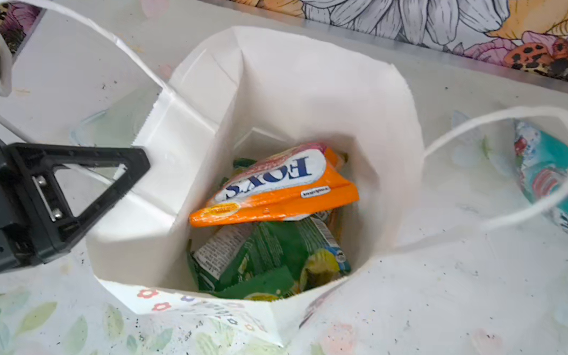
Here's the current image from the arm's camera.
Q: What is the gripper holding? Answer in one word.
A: Nothing
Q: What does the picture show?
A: An open white bag with orange and green packets inside stands on a floral-patterned surface, with a black gripper at the left and a teal packet at the right.
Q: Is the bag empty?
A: No, it has packets inside.
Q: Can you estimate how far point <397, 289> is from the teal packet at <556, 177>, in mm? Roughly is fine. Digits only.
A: 214
